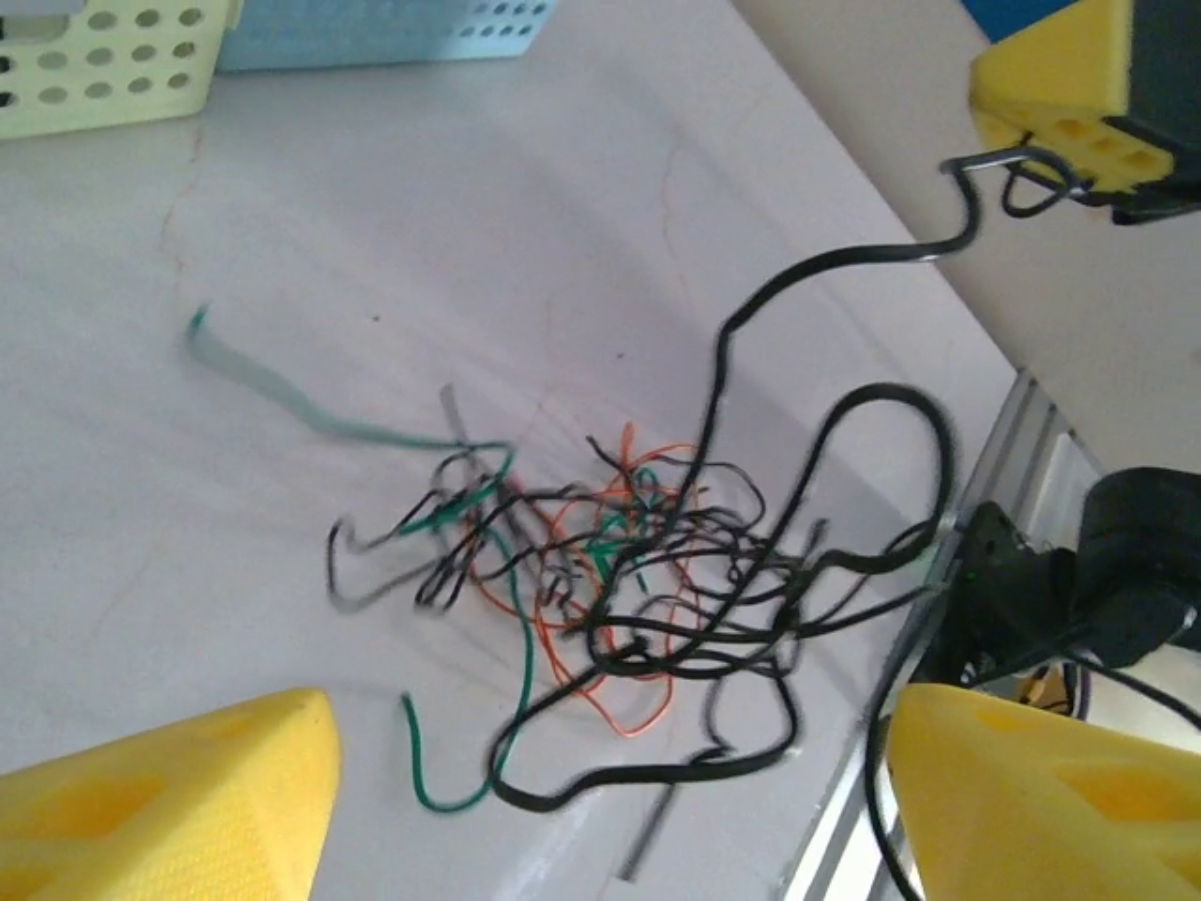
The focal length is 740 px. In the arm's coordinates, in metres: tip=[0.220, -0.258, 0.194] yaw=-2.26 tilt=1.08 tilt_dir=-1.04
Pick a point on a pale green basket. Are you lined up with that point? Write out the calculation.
Pale green basket: at (126, 61)
Where the gripper would land if lowered straight down: (297, 814)
Offset right in the image ≈ -0.114 m
Offset up in the image ≈ 0.228 m
Image right, in the arm's axes = (cos(yaw), sin(yaw)) = (cos(-2.26), sin(-2.26)) = (-0.636, -0.772)
Image up, in the arm's axes = (-sin(yaw), cos(yaw)) = (0.772, -0.636)
Move = offset right * image right + offset up * image up = -0.114 * (-0.636, -0.772) + 0.228 * (0.772, -0.636) = (0.249, -0.057) m
Goal = tip + move = (0.220, -0.258) + (0.249, -0.057) = (0.469, -0.315) m
Distance to move = sqrt(0.249^2 + (-0.057)^2) = 0.255 m
Lined up (within 0.02 m)? 0.255 >= 0.02, so no
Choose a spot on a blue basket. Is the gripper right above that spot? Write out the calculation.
Blue basket: at (282, 32)
Where the gripper would land if lowered straight down: (297, 814)
Offset right in the image ≈ -0.073 m
Offset up in the image ≈ 0.292 m
Image right, in the arm's axes = (cos(yaw), sin(yaw)) = (cos(-2.26), sin(-2.26)) = (-0.636, -0.772)
Image up, in the arm's axes = (-sin(yaw), cos(yaw)) = (0.772, -0.636)
Move = offset right * image right + offset up * image up = -0.073 * (-0.636, -0.772) + 0.292 * (0.772, -0.636) = (0.272, -0.129) m
Goal = tip + move = (0.220, -0.258) + (0.272, -0.129) = (0.492, -0.387) m
Distance to move = sqrt(0.272^2 + (-0.129)^2) = 0.301 m
Lined up (within 0.02 m)? 0.301 >= 0.02, so no
